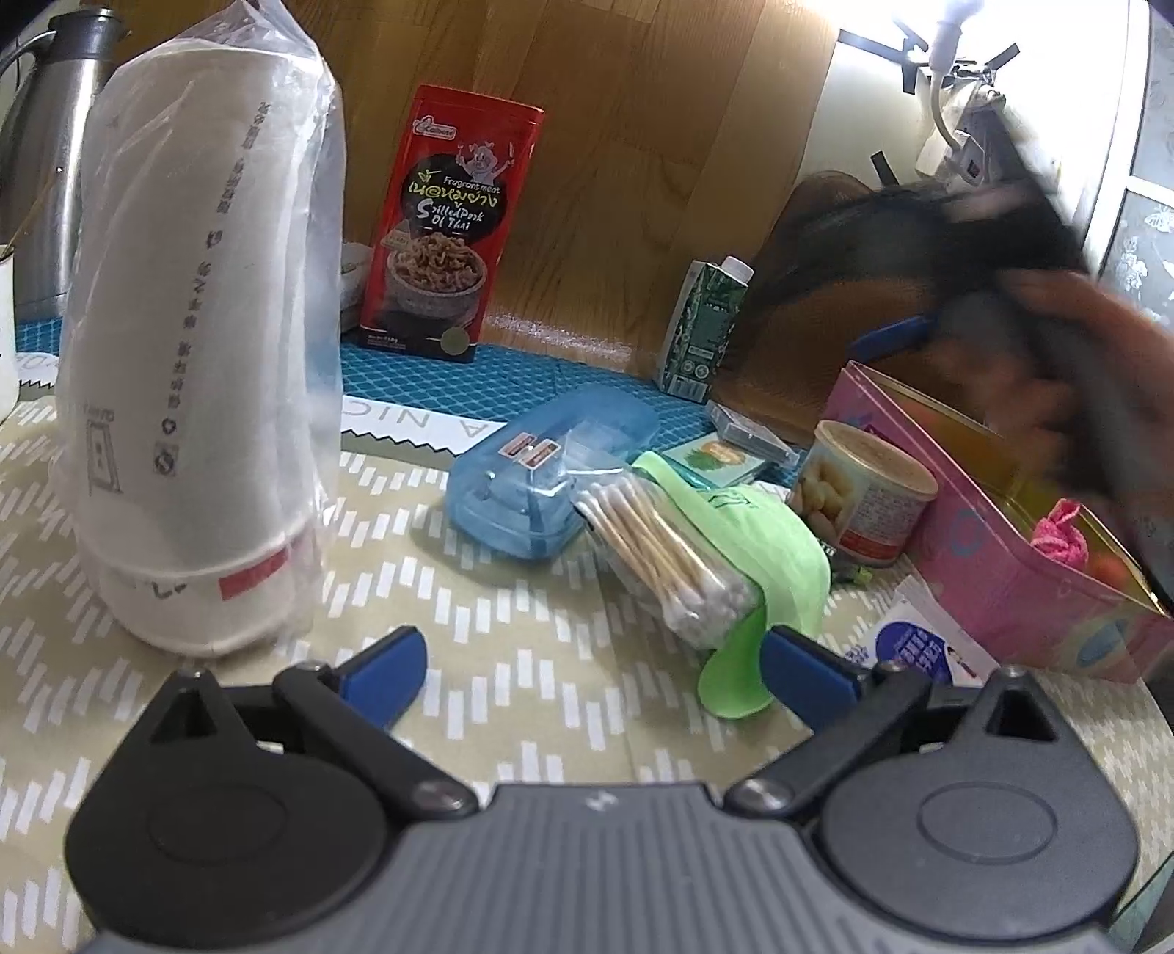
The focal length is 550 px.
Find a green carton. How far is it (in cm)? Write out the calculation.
Location: (706, 329)
Edges: (670, 315), (728, 336)
Span in pixels = sqrt((728 - 670)^2 + (336 - 315)^2) = 62 px
Physical span ≈ 5.2 cm
Distance = focal length * physical span / span in pixels = 550 * 5.2 / 62 = 46.1 cm
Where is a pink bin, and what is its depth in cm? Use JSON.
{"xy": [989, 541], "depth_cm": 24.2}
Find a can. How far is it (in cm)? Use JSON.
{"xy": [866, 493], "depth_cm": 27.2}
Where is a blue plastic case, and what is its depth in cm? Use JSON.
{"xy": [542, 470], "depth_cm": 20.1}
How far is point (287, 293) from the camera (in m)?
0.105
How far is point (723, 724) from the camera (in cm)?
16.6
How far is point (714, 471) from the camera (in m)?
0.297
